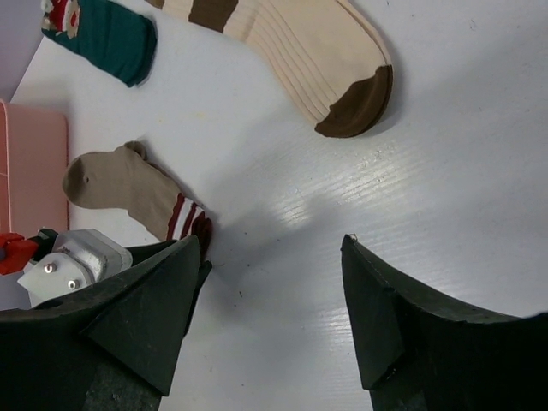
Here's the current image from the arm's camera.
Right or left: which direction should I push the tan sock @ (116,179) to widen its gap from the photo's centre line?
=> left
At a constant speed, which of the tan sock @ (116,179) or the plain tan-brown ribbed fabric sock @ (326,53) would the camera reach sooner if heading straight for it?
=> the plain tan-brown ribbed fabric sock
Which is horizontally closer to the image's left edge, the tan sock @ (116,179) or the plain tan-brown ribbed fabric sock @ (326,53)?
=> the tan sock
A time-of-flight sensor at the camera times light round trips. Which gives the shorter round trip: the tan sock @ (116,179) or the plain tan-brown ribbed fabric sock @ (326,53)?
=> the plain tan-brown ribbed fabric sock
Which of the tan sock @ (116,179) or the plain tan-brown ribbed fabric sock @ (326,53) sits with a smaller gap to the image's upper border?
=> the plain tan-brown ribbed fabric sock
